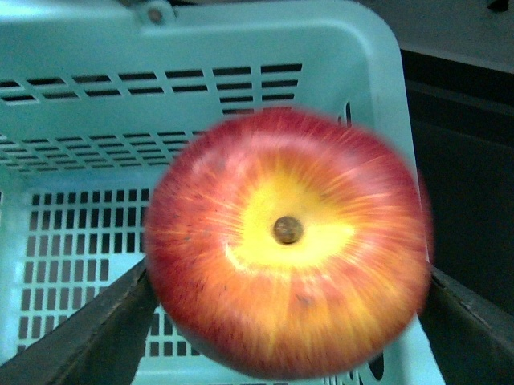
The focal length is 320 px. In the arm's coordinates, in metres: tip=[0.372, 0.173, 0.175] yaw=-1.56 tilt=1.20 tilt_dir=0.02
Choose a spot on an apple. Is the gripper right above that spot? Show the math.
Apple: pixel (285, 241)
Going straight down, the gripper lands at: (282, 268)
Gap right in the picture ≈ -0.002 m
Gap up in the picture ≈ -0.007 m, ignoring height (the point only appears above the landing spot because of the viewpoint)
Picture right, in the arm's axes = (cos(yaw), sin(yaw)) = (cos(-1.56), sin(-1.56)) = (0.011, -1.000)
Picture up, in the arm's axes = (-sin(yaw), cos(yaw)) = (1.000, 0.011)
Move = gap right · picture right + gap up · picture up = -0.002 · (0.011, -1.000) + (-0.007) · (1.000, 0.011) = (-0.007, 0.002) m
Goal = tip + move = (0.372, 0.173) + (-0.007, 0.002) = (0.365, 0.175) m
Length of the move = √((-0.007)² + 0.002²) = 0.007 m
Lined up (within 0.02 m)? 0.007 < 0.02, so yes
